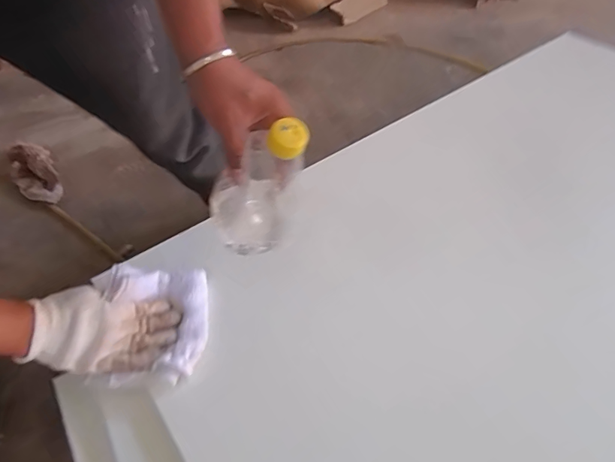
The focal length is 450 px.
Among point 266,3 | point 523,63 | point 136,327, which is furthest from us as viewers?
point 266,3

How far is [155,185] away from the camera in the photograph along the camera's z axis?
3.306ft

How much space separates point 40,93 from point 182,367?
119.2 cm

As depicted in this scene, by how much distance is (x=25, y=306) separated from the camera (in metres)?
0.49

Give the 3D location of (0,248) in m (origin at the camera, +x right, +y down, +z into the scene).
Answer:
(-0.683, 0.038, 0.951)

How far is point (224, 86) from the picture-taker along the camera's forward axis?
41.2cm

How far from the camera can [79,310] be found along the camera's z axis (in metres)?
0.53

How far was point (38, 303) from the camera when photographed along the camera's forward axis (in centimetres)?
50.6

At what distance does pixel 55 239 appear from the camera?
97.8cm

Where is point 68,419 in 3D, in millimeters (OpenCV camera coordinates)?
(-300, 235, 549)

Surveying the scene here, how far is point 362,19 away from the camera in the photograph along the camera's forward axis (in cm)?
163.9

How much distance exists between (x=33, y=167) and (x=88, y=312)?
68.4cm

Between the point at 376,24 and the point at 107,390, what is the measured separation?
4.958 ft

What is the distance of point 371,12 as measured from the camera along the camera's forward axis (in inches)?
64.71

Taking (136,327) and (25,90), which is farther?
(25,90)

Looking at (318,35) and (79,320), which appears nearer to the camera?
(79,320)

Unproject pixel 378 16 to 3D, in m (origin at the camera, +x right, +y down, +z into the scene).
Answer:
(0.253, -0.782, 1.645)

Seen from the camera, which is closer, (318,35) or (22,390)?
(22,390)

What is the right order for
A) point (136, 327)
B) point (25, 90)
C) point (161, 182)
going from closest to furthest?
point (136, 327)
point (161, 182)
point (25, 90)

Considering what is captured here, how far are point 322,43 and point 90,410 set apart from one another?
1.39 metres

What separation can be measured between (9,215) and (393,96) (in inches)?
42.87

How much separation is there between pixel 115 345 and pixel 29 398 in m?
0.34

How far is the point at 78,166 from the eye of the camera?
1060 mm
